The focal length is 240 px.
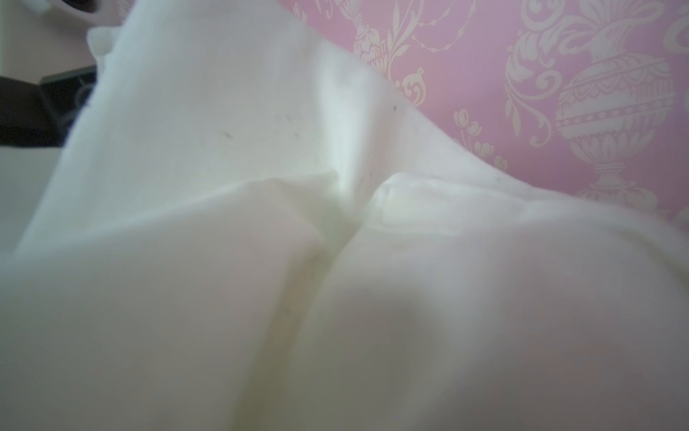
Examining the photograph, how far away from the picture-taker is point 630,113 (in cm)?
23.5

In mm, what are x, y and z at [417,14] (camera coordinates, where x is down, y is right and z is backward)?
(-251, 99, -333)

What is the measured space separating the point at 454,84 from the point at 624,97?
0.169 meters

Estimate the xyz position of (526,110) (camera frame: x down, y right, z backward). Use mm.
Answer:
(-113, 219, -293)

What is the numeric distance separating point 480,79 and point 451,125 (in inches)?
2.65

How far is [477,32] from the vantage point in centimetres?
29.3

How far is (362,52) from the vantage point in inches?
16.66

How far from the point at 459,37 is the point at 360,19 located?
17.5cm

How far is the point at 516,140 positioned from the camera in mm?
314

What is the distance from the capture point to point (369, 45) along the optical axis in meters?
0.408

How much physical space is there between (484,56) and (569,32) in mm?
79

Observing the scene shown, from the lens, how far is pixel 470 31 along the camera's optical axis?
0.298m

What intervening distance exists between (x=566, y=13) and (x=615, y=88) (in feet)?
0.274

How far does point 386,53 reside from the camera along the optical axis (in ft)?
1.288

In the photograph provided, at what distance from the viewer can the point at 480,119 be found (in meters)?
0.334

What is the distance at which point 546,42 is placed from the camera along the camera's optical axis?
25.4 centimetres

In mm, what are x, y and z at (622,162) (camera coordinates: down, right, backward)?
(-46, 291, -253)

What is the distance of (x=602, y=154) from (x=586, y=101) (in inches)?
2.27
